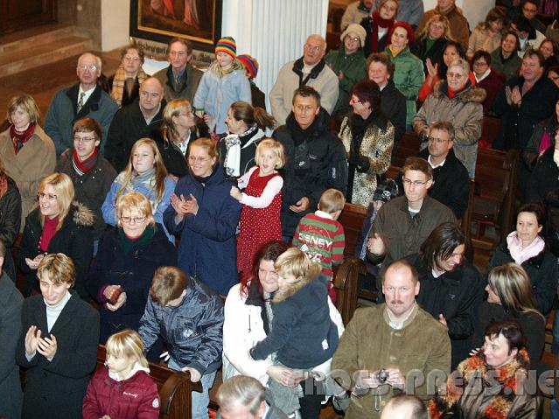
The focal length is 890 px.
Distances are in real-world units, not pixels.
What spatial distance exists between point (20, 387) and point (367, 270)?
246 centimetres

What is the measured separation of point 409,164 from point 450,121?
228cm

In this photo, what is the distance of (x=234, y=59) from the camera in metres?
8.31

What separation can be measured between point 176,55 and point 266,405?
183 inches

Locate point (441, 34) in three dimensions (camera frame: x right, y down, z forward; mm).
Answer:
(1866, -2017, 10313)

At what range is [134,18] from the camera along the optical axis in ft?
33.6

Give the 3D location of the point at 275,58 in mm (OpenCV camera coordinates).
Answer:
(-46, -1580, 9320)

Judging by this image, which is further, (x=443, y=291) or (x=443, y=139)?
(x=443, y=139)

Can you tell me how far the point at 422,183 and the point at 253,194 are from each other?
1.27 m

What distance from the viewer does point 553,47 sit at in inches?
425

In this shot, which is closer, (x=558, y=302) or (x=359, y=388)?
(x=359, y=388)

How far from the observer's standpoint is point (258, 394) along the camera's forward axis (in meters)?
4.41

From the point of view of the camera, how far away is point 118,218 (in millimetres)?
5851

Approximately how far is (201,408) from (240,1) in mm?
4913

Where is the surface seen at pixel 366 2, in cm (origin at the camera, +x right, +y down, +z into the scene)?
(113, -271, 1168)

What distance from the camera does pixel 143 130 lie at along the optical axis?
768cm

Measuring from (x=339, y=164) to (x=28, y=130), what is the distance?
8.44ft

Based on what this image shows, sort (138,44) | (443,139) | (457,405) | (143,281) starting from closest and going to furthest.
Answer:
(457,405) < (143,281) < (443,139) < (138,44)

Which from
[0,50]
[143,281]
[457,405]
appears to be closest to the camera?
[457,405]

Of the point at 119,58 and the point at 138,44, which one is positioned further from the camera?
the point at 119,58

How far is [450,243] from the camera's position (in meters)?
5.50

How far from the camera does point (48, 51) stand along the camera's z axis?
1348 centimetres

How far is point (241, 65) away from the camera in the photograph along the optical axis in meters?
8.33
